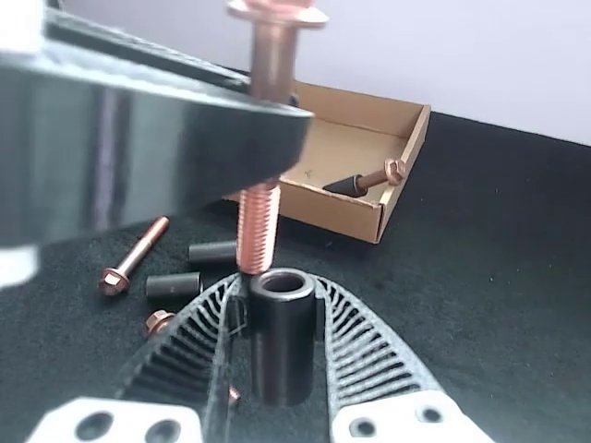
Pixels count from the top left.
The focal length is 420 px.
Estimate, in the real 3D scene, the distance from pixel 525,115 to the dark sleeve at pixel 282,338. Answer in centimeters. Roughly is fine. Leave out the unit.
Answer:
40
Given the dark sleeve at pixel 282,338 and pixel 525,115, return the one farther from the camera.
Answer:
pixel 525,115
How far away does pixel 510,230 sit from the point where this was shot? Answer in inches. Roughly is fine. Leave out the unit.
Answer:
13
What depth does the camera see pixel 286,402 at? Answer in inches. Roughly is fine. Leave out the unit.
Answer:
5
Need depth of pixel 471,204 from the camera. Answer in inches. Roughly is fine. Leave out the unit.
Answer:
13
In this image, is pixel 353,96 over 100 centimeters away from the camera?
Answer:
No
